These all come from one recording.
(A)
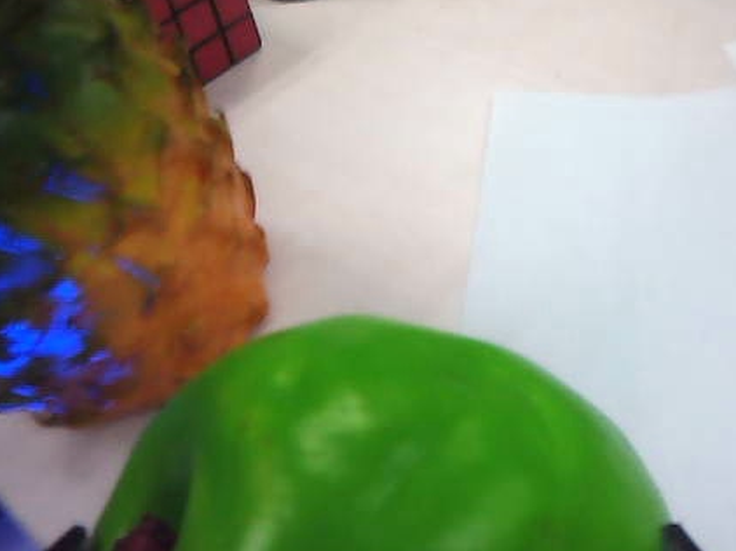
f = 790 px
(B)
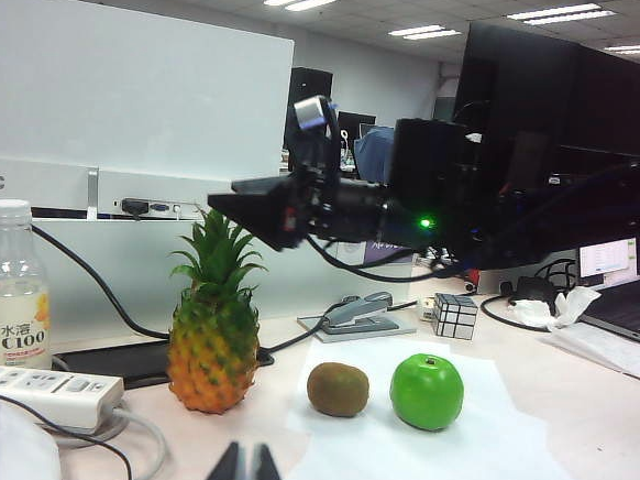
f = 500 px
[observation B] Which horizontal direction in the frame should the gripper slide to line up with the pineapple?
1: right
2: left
2: left
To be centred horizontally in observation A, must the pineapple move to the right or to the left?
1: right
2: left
1: right
